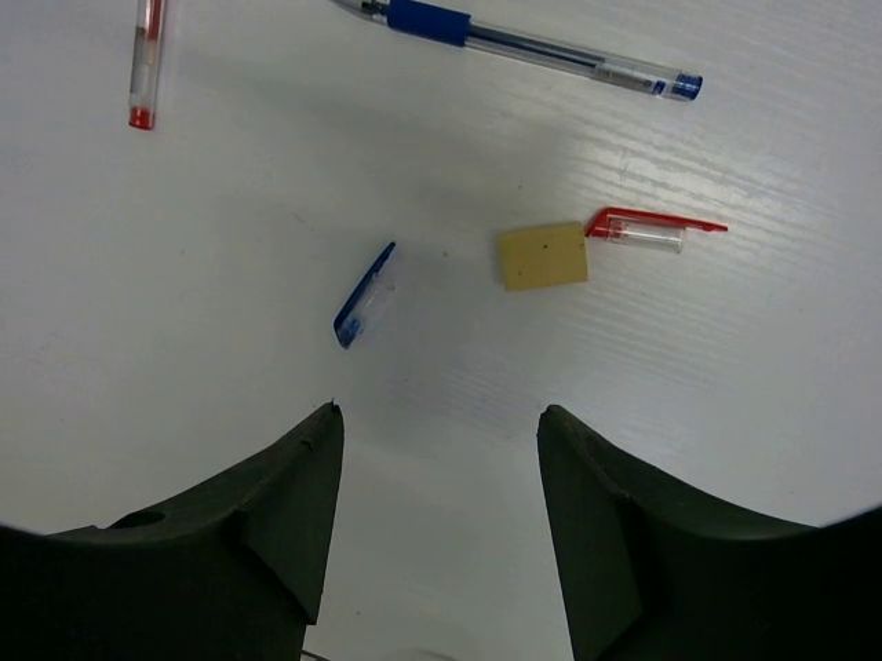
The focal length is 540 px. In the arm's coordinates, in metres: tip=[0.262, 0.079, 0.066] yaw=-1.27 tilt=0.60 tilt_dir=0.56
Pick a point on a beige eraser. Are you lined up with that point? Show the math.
Beige eraser: at (546, 255)
Going straight down, the gripper lands at: (477, 332)
Offset right in the image ≈ 0.027 m
Offset up in the image ≈ 0.034 m
Image right, in the arm's axes = (cos(yaw), sin(yaw)) = (cos(-1.27), sin(-1.27)) = (0.296, -0.955)
Image up, in the arm's axes = (-sin(yaw), cos(yaw)) = (0.955, 0.296)
Move = offset right * image right + offset up * image up = 0.027 * (0.296, -0.955) + 0.034 * (0.955, 0.296) = (0.040, -0.016) m
Target = tip + move = (0.262, 0.079) + (0.040, -0.016) = (0.302, 0.063) m
Distance to move = sqrt(0.040^2 + (-0.016)^2) = 0.043 m
Lined up (within 0.02 m)? 0.043 >= 0.02, so no
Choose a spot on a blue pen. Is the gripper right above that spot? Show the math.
Blue pen: at (421, 19)
Going straight down, the gripper lands at: (477, 332)
Offset right in the image ≈ -0.020 m
Offset up in the image ≈ 0.118 m
Image right, in the arm's axes = (cos(yaw), sin(yaw)) = (cos(-1.27), sin(-1.27)) = (0.296, -0.955)
Image up, in the arm's axes = (-sin(yaw), cos(yaw)) = (0.955, 0.296)
Move = offset right * image right + offset up * image up = -0.020 * (0.296, -0.955) + 0.118 * (0.955, 0.296) = (0.107, 0.054) m
Target = tip + move = (0.262, 0.079) + (0.107, 0.054) = (0.369, 0.133) m
Distance to move = sqrt(0.107^2 + 0.054^2) = 0.120 m
Lined up (within 0.02 m)? 0.120 >= 0.02, so no
